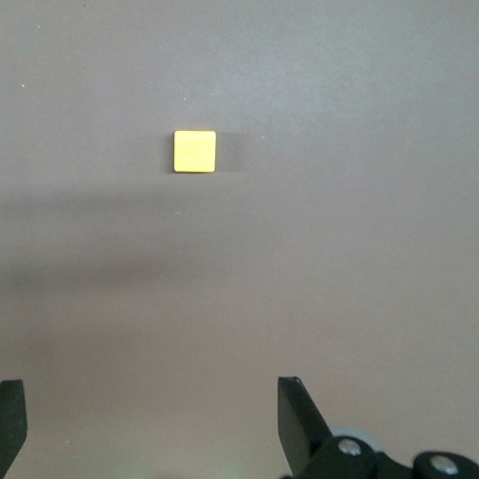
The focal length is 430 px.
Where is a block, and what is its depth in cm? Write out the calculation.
Position in the image: (195, 146)
Endpoints: (174, 151), (215, 151)
Size in pixels = 215 − 174 = 41 px
Actual size ≈ 5.2 cm
Distance from the camera = focal length × actual size ÷ size in pixels = 430 × 5.2 ÷ 41 = 54.5 cm
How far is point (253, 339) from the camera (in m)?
0.63
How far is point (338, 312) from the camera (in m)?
0.61
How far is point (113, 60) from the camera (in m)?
0.55
